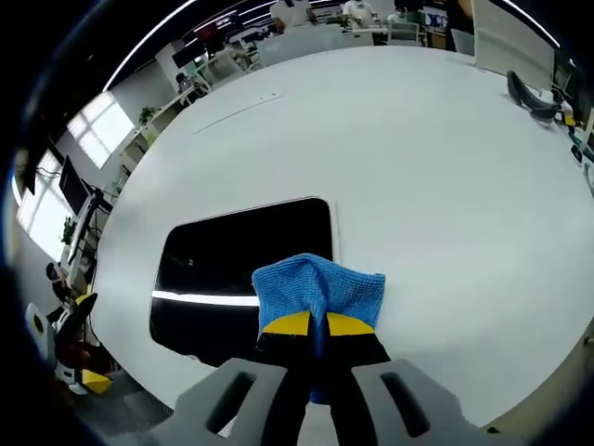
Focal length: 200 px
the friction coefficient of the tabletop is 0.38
For my depth test, please say which of the blue cleaning cloth seen at (318, 287) and the white table seen at (445, 185) is the farther object.
The white table
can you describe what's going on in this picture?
a gripper with yellow and black fingertips is holding a blue cloth by a flat, shiny black panel on a white table. behind it there are desks, chairs, plants and a few people, with bright windows off to the left.
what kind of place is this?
an office
Tell me how far into the scene point (397, 163) sits, measured from the camera. Roughly is fine. Say it as you would aloud.
Seven inches
Could you estimate how far point (411, 177) is from the camera? Roughly is fine. Say it as you would aloud.
Seven inches
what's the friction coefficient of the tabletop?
0.38
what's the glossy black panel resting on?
the white table
I'd like to know the distance between the white table seen at (445, 185) and the blue cleaning cloth seen at (318, 287). Roughly is fine. Say it as you would aloud.
Six inches
